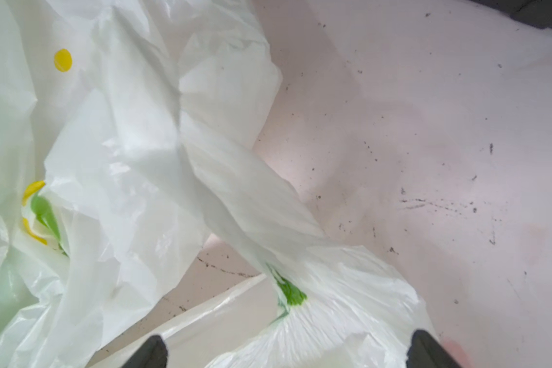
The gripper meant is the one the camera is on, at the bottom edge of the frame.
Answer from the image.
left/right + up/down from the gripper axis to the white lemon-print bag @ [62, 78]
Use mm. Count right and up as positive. [-110, 52]
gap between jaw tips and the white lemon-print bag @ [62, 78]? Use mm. 157
